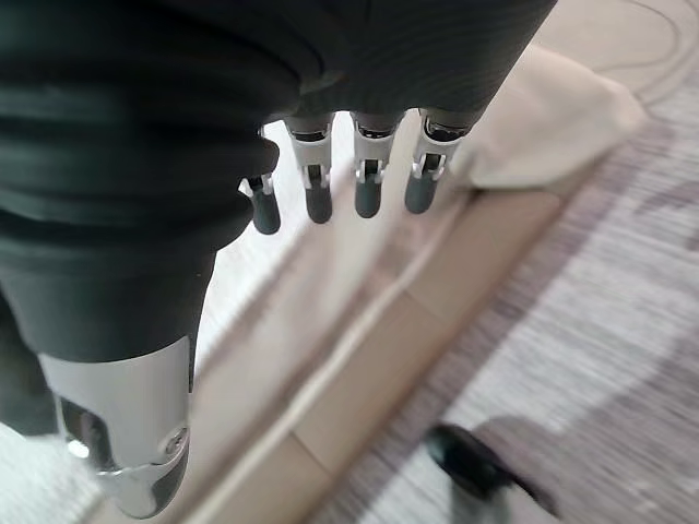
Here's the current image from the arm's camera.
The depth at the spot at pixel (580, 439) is 21 in.
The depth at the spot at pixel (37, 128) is 2 in.
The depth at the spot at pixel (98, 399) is 3 in.
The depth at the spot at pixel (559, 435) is 21 in.
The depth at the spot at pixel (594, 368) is 22 in.
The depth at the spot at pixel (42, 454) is 11 in.
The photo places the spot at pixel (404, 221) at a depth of 16 in.
